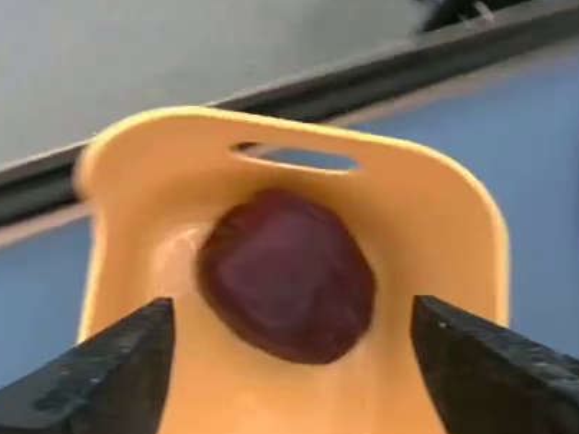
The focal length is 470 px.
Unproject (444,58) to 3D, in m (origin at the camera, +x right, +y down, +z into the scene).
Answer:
(0.084, -0.087, 0.261)

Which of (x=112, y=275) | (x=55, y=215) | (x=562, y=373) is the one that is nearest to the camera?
(x=562, y=373)

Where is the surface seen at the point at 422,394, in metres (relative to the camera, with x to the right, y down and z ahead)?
(0.054, 0.073, 0.190)

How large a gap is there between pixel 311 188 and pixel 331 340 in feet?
0.201

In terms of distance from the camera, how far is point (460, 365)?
8.5cm

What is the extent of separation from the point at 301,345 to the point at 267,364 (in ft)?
0.152

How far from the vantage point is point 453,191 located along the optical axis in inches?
6.67

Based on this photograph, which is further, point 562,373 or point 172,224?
point 172,224

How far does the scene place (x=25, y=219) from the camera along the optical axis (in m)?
0.203

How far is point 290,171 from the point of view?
0.179 meters

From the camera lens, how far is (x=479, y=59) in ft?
0.875

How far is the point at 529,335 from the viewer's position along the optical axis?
244mm

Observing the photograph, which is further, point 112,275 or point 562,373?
point 112,275

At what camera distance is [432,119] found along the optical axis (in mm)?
265

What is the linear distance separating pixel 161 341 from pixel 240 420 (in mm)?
139

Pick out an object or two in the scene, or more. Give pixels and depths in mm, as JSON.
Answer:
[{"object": "dark red fruit", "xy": [288, 291], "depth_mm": 174}]

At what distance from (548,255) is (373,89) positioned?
130 millimetres

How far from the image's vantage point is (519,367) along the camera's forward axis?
0.230 feet
